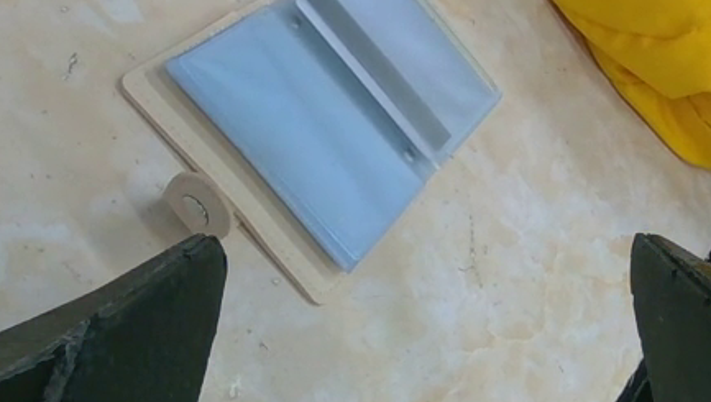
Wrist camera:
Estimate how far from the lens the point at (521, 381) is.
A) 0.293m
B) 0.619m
A
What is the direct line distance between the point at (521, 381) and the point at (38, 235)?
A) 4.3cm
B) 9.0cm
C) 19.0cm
C
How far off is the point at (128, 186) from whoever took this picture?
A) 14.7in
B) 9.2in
B
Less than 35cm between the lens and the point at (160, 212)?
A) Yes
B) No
A
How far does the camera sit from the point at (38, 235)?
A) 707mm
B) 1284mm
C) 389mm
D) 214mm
D
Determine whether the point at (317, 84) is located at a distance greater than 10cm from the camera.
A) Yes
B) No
A
